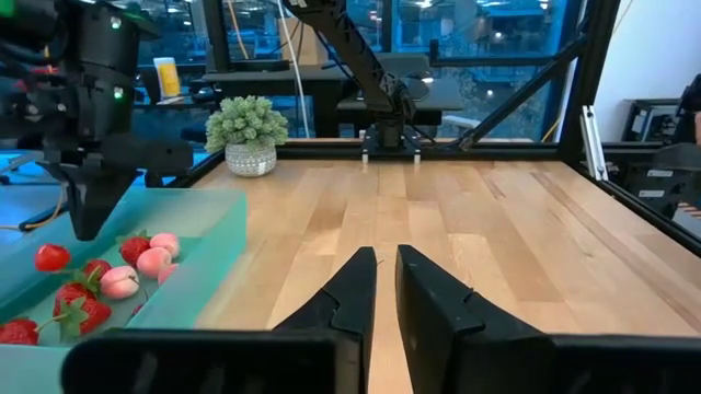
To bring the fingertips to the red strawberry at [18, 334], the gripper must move 11.2 inches left, 5.7 inches down and 5.3 inches forward.
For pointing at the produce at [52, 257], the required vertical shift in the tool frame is down.
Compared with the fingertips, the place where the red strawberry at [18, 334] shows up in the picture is lower.
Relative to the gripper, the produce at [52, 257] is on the left.
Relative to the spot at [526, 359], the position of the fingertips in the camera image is higher.
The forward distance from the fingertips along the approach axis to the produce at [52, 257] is 7.9 inches.
